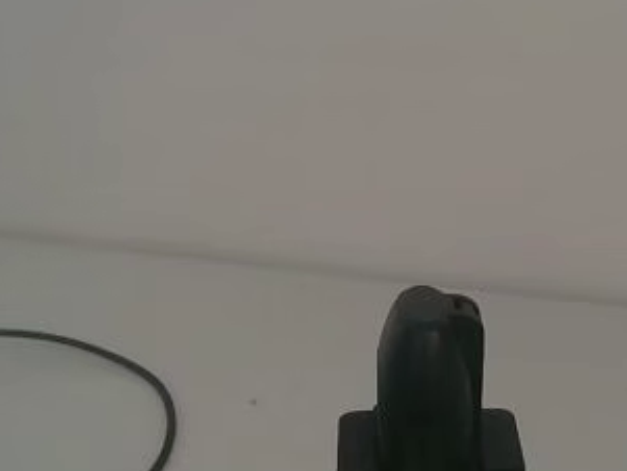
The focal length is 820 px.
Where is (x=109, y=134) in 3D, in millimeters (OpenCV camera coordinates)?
(-137, -68, 575)

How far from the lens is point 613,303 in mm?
530

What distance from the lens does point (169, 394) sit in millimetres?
448

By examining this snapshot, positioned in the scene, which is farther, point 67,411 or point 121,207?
point 121,207

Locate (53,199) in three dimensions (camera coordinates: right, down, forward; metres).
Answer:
(-0.185, -0.025, 0.608)

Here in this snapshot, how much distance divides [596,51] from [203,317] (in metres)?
0.290

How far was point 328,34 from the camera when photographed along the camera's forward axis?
51.3cm

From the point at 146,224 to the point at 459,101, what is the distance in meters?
0.239

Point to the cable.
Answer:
(167, 399)

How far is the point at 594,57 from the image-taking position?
0.485 m

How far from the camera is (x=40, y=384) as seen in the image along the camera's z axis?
1.504ft

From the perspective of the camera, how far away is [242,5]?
0.517m

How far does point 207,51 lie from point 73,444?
0.257 meters

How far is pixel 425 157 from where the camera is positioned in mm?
536

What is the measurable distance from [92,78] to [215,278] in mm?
154

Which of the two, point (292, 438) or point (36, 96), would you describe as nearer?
point (292, 438)

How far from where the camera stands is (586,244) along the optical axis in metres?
0.534

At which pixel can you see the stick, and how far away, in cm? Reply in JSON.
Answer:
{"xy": [432, 363], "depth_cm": 15.0}
